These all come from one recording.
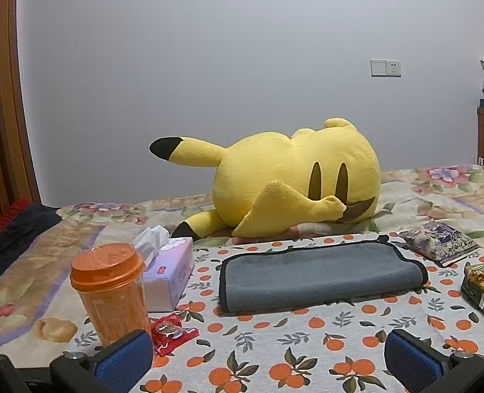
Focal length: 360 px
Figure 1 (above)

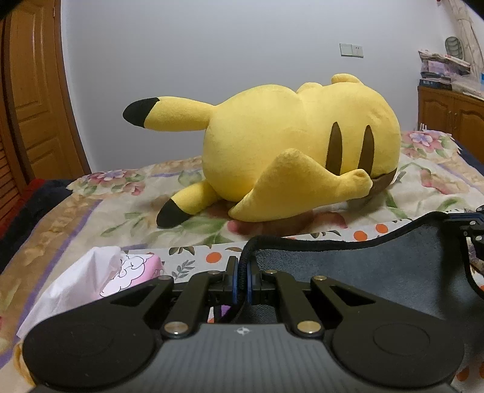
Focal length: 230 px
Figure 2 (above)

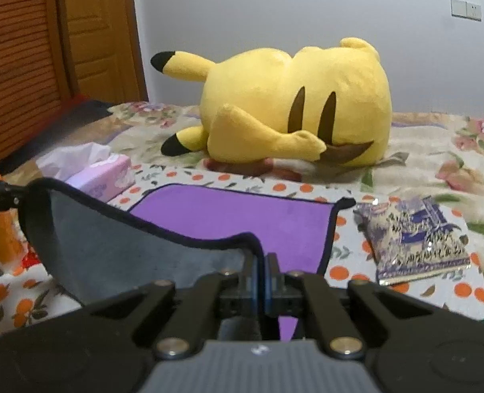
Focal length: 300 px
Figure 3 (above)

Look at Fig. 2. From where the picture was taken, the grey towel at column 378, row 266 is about 19.7 cm away.
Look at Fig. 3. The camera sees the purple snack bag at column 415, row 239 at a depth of 27.7 cm.
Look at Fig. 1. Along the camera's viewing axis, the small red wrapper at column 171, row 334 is 41.7 cm out.
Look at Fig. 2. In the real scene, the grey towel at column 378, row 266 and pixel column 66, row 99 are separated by 187.9 cm, point to point.
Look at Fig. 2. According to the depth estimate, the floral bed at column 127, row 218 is 45.8 cm from the camera.
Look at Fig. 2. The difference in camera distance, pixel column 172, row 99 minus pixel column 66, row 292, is 21.8 cm.
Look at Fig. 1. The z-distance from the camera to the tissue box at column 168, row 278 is 48.5 cm.
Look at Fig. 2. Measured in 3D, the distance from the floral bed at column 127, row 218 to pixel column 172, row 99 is 27.7 cm.
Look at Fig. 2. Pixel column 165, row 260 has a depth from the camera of 30.3 cm.
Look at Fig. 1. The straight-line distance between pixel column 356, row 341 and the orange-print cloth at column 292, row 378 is 9.6 cm.
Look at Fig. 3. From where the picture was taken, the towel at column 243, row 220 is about 38.5 cm away.
